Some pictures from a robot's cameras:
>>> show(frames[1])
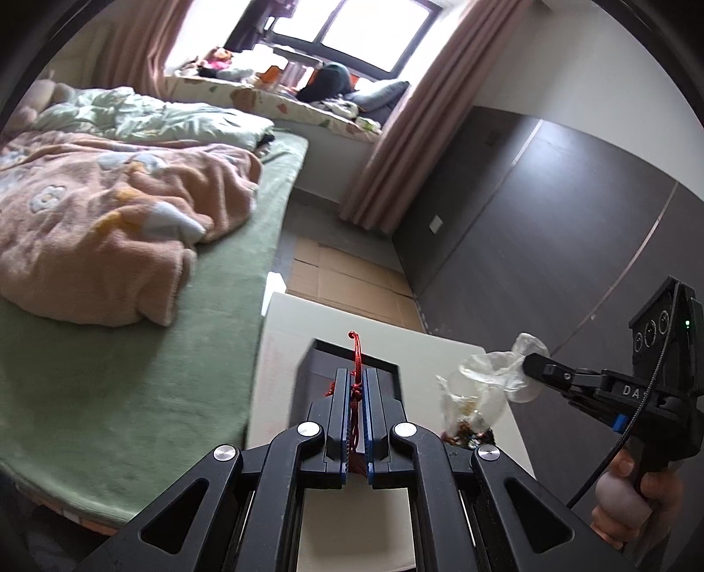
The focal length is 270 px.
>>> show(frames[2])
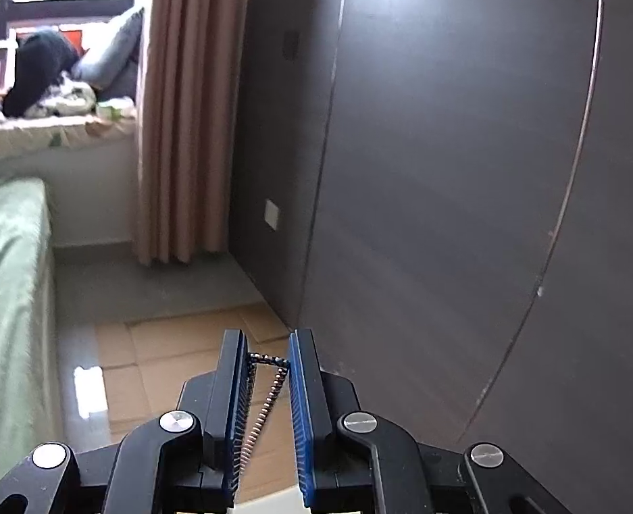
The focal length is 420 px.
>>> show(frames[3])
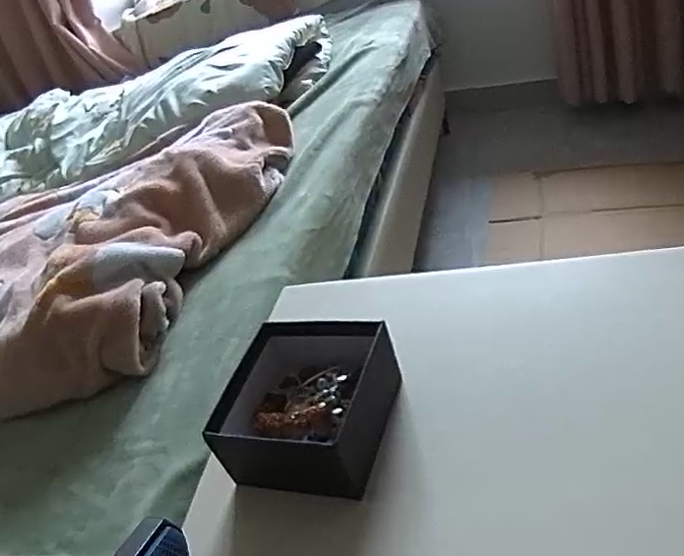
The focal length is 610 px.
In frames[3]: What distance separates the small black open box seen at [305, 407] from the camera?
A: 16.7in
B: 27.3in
A
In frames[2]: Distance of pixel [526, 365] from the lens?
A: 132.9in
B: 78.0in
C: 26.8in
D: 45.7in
C
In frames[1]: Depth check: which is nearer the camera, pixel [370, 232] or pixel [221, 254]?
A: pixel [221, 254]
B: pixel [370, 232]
A
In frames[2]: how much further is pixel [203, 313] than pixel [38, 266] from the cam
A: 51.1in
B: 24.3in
B
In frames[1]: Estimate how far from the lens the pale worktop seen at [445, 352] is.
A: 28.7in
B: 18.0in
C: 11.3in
B
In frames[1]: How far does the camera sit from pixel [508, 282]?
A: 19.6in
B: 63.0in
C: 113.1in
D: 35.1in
D
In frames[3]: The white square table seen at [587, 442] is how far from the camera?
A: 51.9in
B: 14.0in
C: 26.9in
B
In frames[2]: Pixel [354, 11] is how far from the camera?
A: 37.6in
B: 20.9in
A
